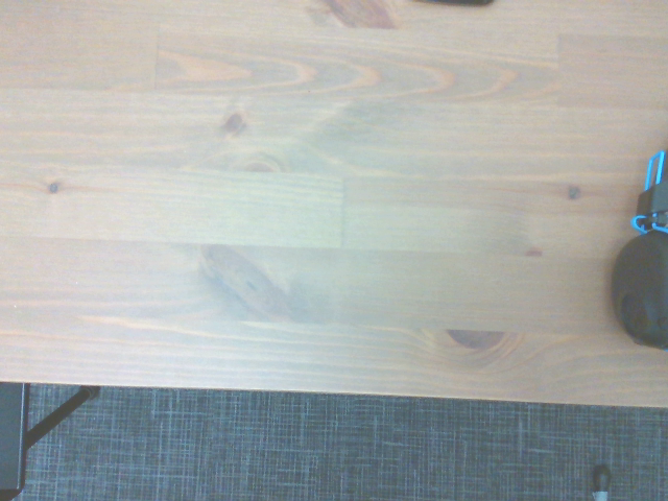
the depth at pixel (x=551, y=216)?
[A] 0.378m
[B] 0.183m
A
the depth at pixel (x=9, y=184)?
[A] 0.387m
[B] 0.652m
A
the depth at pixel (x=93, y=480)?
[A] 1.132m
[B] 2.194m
A
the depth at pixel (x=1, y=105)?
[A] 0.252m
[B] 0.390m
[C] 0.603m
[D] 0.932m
B
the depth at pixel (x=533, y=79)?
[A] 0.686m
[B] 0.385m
B
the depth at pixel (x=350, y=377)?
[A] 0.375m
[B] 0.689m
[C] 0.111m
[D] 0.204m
A
